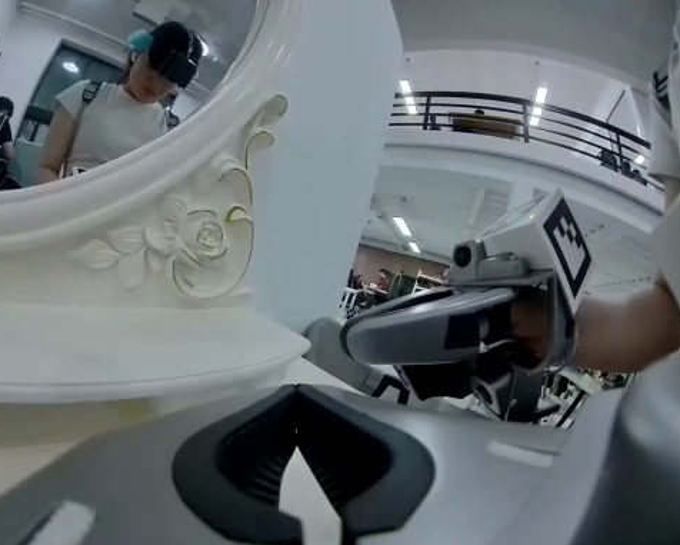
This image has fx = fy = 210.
The spot at (113, 229) lies at roughly 5.3 in from the camera.
Relative to the camera, the spot at (456, 271) sits at a depth of 7.0 in.
The spot at (276, 158) sits deeper in the scene than the spot at (162, 316), by 6.0 in.
Of the spot at (235, 145) and the spot at (310, 253), the lower depth value goes to the spot at (235, 145).
